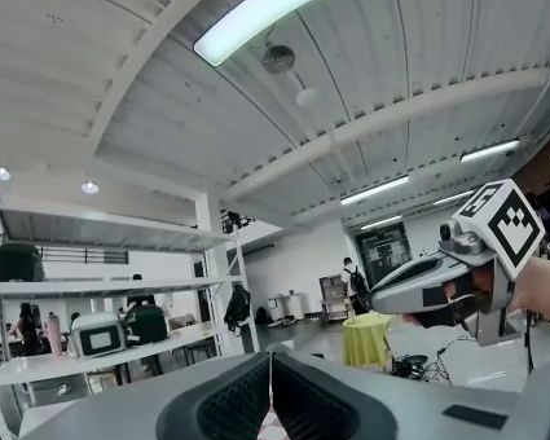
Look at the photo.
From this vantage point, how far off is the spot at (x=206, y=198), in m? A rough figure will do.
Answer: That's 2.51 meters.
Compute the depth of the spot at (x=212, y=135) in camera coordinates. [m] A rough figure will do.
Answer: Roughly 2.01 meters from the viewpoint.
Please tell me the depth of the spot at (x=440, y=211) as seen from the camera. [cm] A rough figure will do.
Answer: 522 centimeters, roughly.
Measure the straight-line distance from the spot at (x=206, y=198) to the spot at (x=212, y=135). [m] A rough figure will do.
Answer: About 0.84 meters, straight-line.
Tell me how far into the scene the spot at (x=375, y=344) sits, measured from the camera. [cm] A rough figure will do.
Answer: I'd estimate 151 centimeters.
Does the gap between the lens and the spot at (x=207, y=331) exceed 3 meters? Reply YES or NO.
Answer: NO
